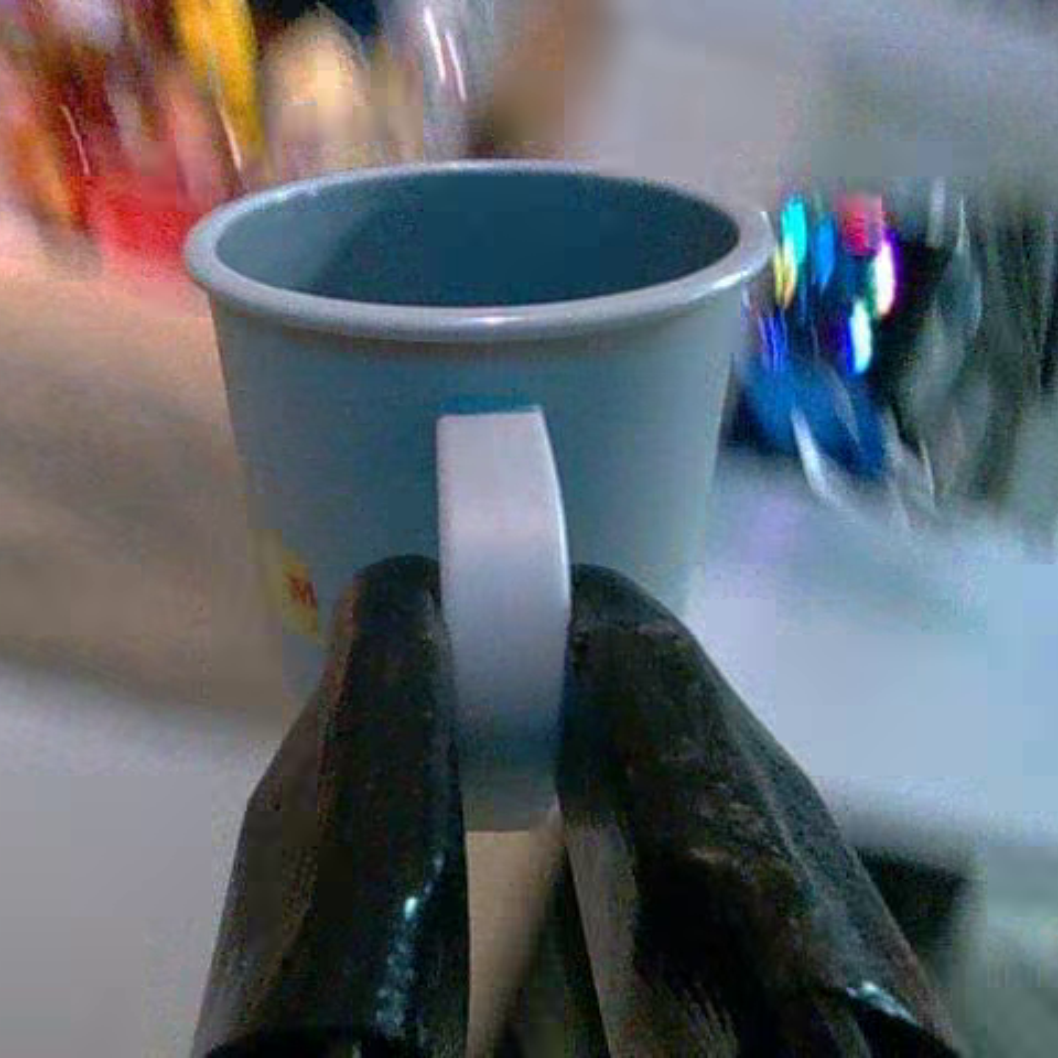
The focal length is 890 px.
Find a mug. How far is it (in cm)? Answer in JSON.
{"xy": [474, 351], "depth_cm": 9.8}
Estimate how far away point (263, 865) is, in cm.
6.1
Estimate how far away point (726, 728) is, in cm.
6.6
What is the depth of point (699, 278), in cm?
10.7
